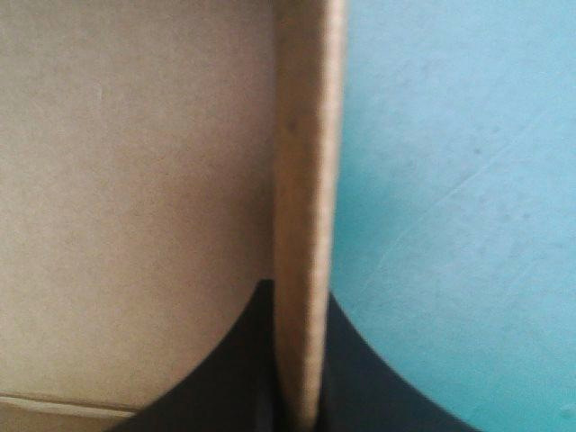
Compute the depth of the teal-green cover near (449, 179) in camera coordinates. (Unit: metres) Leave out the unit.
0.170
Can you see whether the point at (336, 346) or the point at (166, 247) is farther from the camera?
point at (166, 247)
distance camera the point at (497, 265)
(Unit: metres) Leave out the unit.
0.176
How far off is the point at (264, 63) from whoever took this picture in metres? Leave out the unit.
0.161
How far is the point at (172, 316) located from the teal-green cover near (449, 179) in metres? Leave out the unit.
0.124
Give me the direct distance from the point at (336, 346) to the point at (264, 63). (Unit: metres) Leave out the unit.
0.109
